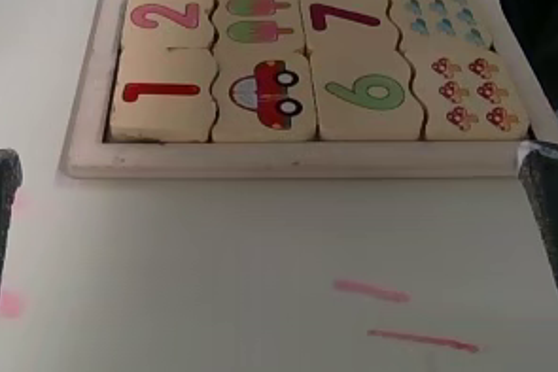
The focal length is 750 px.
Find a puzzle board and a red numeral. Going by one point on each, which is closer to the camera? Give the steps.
Puzzle board: pixel (290, 29), depth ≈ 23.1 cm
Red numeral: pixel (135, 89), depth ≈ 21.0 cm
Depths: 21.0 < 23.1
Closer: red numeral
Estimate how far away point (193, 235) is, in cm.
17.7
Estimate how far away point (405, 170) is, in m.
0.19
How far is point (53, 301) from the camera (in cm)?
16.3
